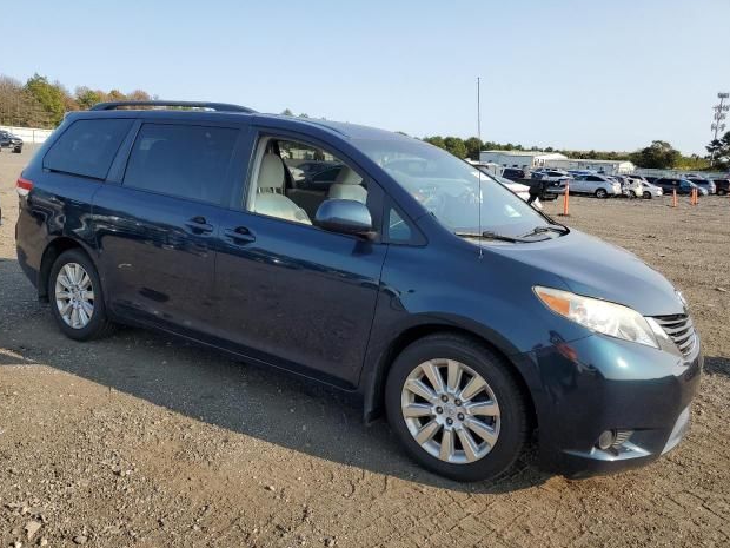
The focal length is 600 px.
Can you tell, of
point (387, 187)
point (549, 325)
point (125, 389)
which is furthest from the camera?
point (125, 389)

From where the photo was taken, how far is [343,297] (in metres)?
3.41

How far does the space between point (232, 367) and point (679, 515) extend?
3063mm

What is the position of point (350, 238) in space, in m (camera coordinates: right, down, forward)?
(-0.08, -0.20, 3.44)

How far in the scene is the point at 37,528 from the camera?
2608 millimetres

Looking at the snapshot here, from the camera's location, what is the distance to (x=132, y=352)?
477cm

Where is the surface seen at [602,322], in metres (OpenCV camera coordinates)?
(1.14, 0.23, 2.89)

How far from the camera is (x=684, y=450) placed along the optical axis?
3624 mm

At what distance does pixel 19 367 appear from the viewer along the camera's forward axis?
4339 millimetres

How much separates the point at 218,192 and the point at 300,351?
1232 millimetres

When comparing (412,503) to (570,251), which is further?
(570,251)

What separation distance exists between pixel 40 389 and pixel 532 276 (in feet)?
10.6

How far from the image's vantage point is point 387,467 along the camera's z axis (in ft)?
10.9

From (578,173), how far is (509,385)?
44371 mm

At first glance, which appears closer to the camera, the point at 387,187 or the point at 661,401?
the point at 661,401

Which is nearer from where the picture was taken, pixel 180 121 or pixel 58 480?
pixel 58 480

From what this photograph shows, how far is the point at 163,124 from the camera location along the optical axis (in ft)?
14.7

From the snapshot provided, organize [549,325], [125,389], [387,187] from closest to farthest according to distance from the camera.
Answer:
1. [549,325]
2. [387,187]
3. [125,389]

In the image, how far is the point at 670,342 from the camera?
3.03m

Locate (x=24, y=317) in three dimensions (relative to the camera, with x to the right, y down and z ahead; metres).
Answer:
(-3.08, 0.39, 5.43)

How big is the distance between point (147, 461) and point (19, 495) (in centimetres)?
60

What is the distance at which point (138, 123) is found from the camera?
4.65 m

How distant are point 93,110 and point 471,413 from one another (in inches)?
166
